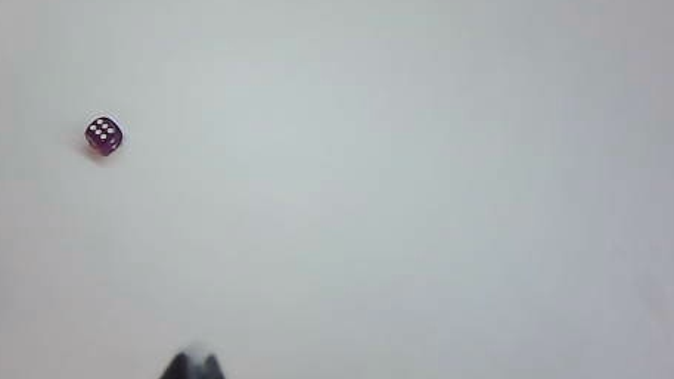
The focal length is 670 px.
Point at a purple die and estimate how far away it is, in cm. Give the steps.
Location: (105, 133)
Edges: (90, 121), (117, 148)
Apparent size = sqrt((117 - 90)**2 + (148 - 121)**2) = 38 px
Actual size ~ 1.7 cm
Distance = focal length * actual size / apparent size = 670 * 1.7 / 38 = 30.0 cm
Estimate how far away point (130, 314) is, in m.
0.262
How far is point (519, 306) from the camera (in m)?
0.272
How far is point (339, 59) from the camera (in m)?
0.332
